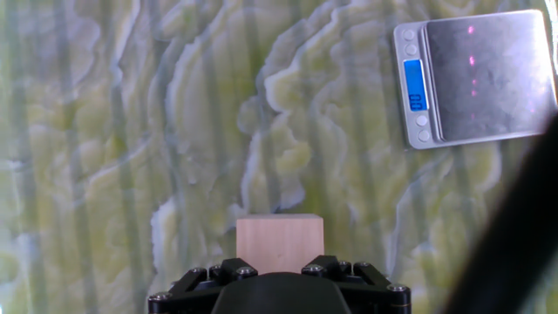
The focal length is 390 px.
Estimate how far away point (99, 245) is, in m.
0.326
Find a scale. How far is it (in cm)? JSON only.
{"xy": [475, 64], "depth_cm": 32.7}
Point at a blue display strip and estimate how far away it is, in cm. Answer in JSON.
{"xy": [413, 64], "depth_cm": 32.9}
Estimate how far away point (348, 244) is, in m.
0.331
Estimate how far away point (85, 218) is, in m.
0.327
